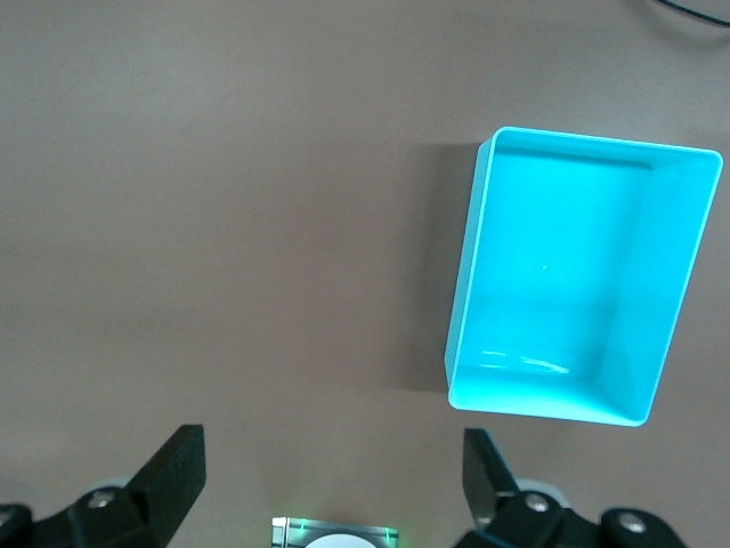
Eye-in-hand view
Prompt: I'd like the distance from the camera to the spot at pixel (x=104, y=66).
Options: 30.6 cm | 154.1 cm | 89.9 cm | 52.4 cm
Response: 52.4 cm

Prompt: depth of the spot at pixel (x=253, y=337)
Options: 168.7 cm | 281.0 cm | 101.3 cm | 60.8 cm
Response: 60.8 cm

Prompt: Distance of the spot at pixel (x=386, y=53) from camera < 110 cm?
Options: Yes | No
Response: Yes

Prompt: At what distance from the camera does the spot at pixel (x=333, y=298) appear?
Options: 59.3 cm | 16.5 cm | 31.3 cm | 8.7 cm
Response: 59.3 cm

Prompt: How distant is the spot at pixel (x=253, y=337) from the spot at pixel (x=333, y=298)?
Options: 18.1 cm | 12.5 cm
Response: 12.5 cm

